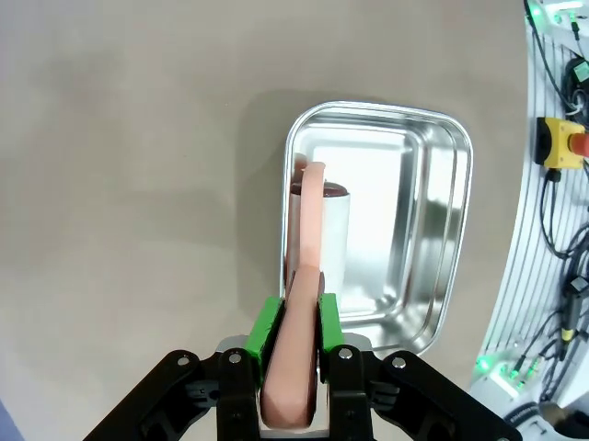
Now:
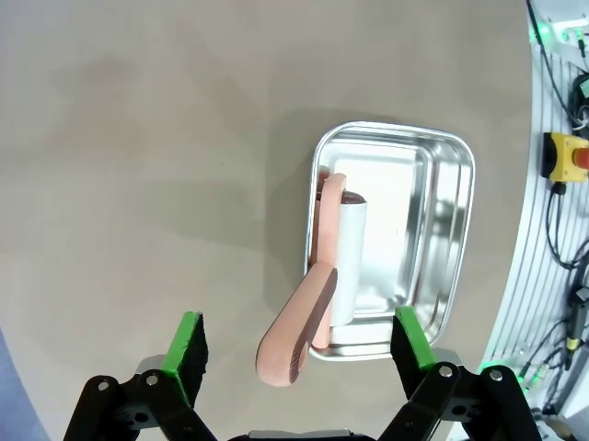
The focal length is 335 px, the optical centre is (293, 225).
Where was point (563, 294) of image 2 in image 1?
[558, 284]
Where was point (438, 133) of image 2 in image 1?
[430, 114]
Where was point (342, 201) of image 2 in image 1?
[324, 194]
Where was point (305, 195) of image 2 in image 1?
[278, 189]
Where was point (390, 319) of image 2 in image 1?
[379, 321]
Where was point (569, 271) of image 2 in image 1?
[563, 261]
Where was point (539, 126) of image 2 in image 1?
[532, 110]
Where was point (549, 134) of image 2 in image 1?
[543, 119]
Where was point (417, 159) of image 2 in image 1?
[406, 144]
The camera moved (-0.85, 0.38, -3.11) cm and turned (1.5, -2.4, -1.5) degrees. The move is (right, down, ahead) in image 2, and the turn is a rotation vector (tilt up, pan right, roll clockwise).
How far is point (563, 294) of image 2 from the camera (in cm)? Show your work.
In image 1: (558, 284)
Lens distortion: too large to triangulate
Depth by eye ≈ 53.7 cm
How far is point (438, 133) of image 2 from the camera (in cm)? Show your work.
In image 1: (430, 114)
Lens distortion: too large to triangulate
Depth by eye ≈ 22.0 cm
